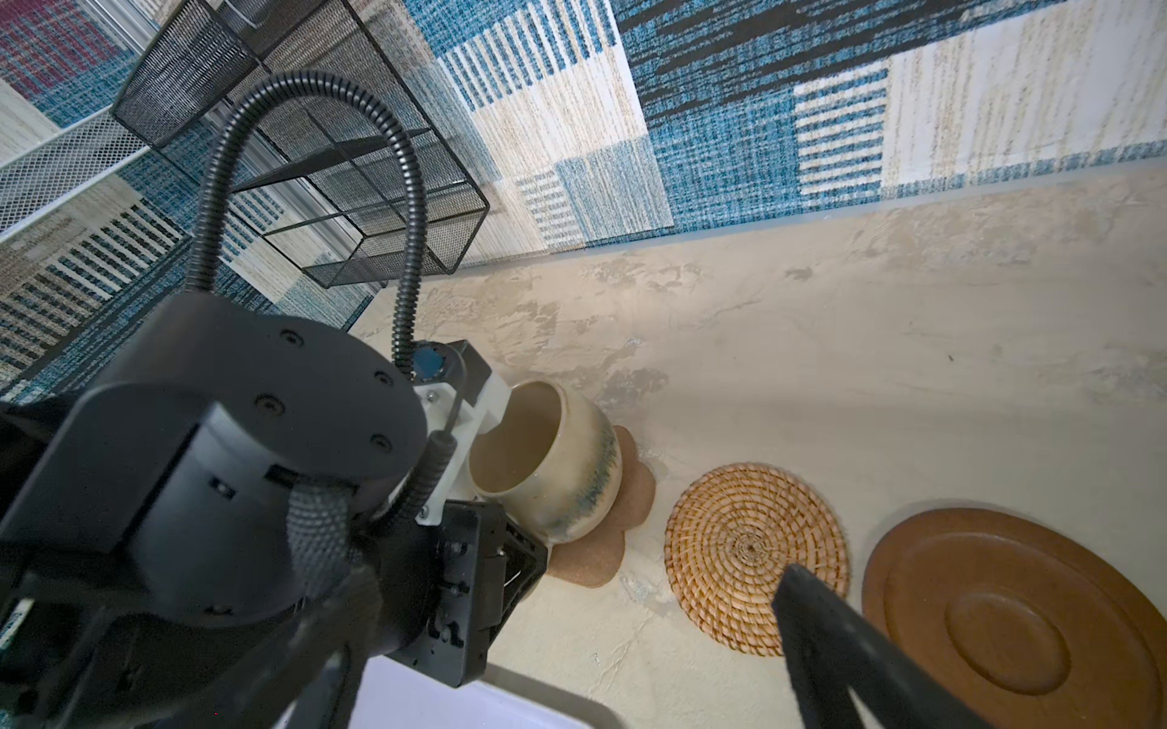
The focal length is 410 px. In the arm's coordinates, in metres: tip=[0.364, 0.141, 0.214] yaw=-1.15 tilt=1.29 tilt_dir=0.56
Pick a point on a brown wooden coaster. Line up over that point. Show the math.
Brown wooden coaster: at (1011, 618)
Going straight down, the gripper lands at: (730, 712)
Error right in the picture ≈ 0.139 m
Error up in the picture ≈ 0.024 m
Picture right, in the arm's axes = (cos(yaw), sin(yaw)) = (cos(-1.15), sin(-1.15)) = (0.408, -0.913)
Picture up, in the arm's axes = (-sin(yaw), cos(yaw)) = (0.913, 0.408)
Move = error right × picture right + error up × picture up = 0.139 × (0.408, -0.913) + 0.024 × (0.913, 0.408) = (0.079, -0.117) m
Goal = tip + move = (0.364, 0.141) + (0.079, -0.117) = (0.443, 0.024) m
Distance to move = √(0.079² + (-0.117)²) = 0.141 m
Lined up to begin with (within 0.02 m)? 0.141 ≥ 0.02, so no
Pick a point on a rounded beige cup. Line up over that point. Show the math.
Rounded beige cup: at (556, 467)
Going straight down, the gripper lands at: (730, 712)
Error right in the picture ≈ -0.054 m
Error up in the picture ≈ 0.098 m
Picture right, in the arm's axes = (cos(yaw), sin(yaw)) = (cos(-1.15), sin(-1.15)) = (0.408, -0.913)
Picture up, in the arm's axes = (-sin(yaw), cos(yaw)) = (0.913, 0.408)
Move = error right × picture right + error up × picture up = -0.054 × (0.408, -0.913) + 0.098 × (0.913, 0.408) = (0.067, 0.089) m
Goal = tip + move = (0.364, 0.141) + (0.067, 0.089) = (0.431, 0.230) m
Distance to move = √(0.067² + 0.089²) = 0.111 m
Lined up to begin with (within 0.02 m)? 0.111 ≥ 0.02, so no
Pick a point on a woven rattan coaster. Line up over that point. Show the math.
Woven rattan coaster: at (753, 554)
Going straight down, the gripper lands at: (730, 712)
Error right in the picture ≈ 0.035 m
Error up in the picture ≈ 0.070 m
Picture right, in the arm's axes = (cos(yaw), sin(yaw)) = (cos(-1.15), sin(-1.15)) = (0.408, -0.913)
Picture up, in the arm's axes = (-sin(yaw), cos(yaw)) = (0.913, 0.408)
Move = error right × picture right + error up × picture up = 0.035 × (0.408, -0.913) + 0.070 × (0.913, 0.408) = (0.078, -0.003) m
Goal = tip + move = (0.364, 0.141) + (0.078, -0.003) = (0.442, 0.138) m
Distance to move = √(0.078² + (-0.003)²) = 0.078 m
Lined up to begin with (within 0.02 m)? 0.078 ≥ 0.02, so no
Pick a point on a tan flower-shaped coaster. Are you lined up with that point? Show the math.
Tan flower-shaped coaster: at (607, 548)
Going straight down, the gripper lands at: (730, 712)
Error right in the picture ≈ -0.062 m
Error up in the picture ≈ 0.090 m
Picture right, in the arm's axes = (cos(yaw), sin(yaw)) = (cos(-1.15), sin(-1.15)) = (0.408, -0.913)
Picture up, in the arm's axes = (-sin(yaw), cos(yaw)) = (0.913, 0.408)
Move = error right × picture right + error up × picture up = -0.062 × (0.408, -0.913) + 0.090 × (0.913, 0.408) = (0.057, 0.093) m
Goal = tip + move = (0.364, 0.141) + (0.057, 0.093) = (0.421, 0.234) m
Distance to move = √(0.057² + 0.093²) = 0.109 m
Lined up (within 0.02 m)? 0.109 ≥ 0.02, so no
